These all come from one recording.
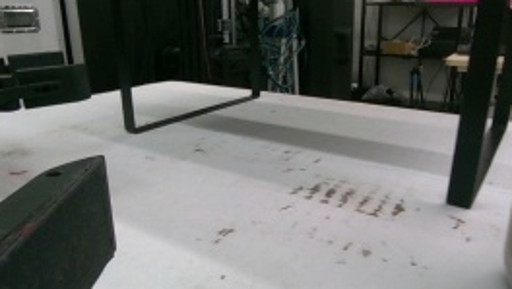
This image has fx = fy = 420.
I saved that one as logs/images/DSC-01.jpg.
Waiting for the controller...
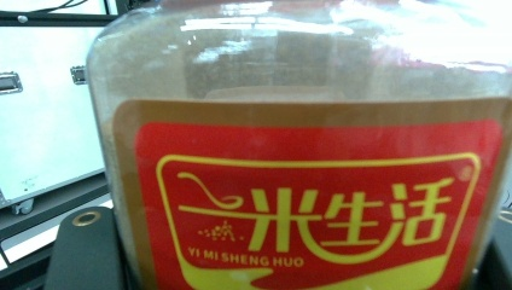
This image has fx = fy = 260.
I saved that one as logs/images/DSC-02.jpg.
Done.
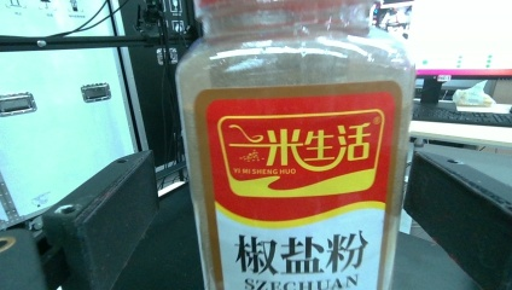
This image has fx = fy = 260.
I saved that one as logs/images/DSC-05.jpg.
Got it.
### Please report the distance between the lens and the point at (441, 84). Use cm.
129.1 centimeters.

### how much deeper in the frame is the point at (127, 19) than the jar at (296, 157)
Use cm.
139.4 centimeters.

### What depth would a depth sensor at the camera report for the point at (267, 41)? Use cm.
7.1 centimeters.

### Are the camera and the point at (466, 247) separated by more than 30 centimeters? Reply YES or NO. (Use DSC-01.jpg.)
NO.

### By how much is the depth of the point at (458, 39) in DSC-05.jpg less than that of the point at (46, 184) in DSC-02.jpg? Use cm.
41.7 centimeters.

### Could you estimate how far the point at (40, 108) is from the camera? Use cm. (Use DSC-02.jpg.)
140.1 centimeters.

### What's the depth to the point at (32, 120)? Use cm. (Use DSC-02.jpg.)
139.2 centimeters.

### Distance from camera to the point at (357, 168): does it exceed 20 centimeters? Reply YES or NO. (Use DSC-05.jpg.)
NO.

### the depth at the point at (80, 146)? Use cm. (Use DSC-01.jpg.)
38.2 centimeters.

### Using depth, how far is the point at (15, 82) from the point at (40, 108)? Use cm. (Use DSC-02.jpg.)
15.5 centimeters.

